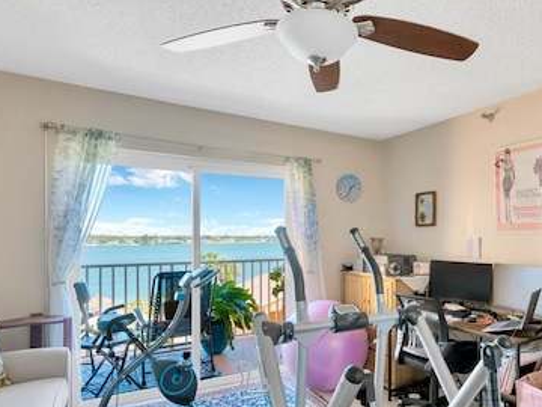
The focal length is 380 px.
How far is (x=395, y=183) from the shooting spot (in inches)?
157

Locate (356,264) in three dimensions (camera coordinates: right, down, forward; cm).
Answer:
(91, 65, 387)

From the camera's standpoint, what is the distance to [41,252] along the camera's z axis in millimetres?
3092

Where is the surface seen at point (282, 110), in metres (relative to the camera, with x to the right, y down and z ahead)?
(0.14, -0.78, 3.42)

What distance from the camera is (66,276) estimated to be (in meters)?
3.04

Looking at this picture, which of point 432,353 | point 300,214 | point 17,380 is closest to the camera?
point 432,353

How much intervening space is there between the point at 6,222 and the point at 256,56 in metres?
2.05

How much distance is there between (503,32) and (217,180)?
8.49ft

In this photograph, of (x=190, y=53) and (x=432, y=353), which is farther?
(x=190, y=53)

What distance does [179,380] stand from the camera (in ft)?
9.13

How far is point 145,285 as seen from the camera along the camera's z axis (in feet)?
14.1

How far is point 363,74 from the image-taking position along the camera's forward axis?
8.32ft

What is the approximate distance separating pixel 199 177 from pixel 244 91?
920 mm

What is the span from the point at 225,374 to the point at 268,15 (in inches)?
116

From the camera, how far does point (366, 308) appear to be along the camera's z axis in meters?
3.43

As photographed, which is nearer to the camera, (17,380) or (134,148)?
(17,380)

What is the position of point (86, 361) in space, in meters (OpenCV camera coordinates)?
(-1.75, 1.58, 4.14)

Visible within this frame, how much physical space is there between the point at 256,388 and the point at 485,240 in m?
2.34

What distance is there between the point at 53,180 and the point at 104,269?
1.34m

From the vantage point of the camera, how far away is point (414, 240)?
3.64 meters

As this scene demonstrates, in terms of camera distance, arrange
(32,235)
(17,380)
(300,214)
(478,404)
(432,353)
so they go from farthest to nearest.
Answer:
(300,214)
(32,235)
(17,380)
(478,404)
(432,353)

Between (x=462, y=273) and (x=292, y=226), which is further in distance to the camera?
(x=292, y=226)

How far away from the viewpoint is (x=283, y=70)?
2567 millimetres
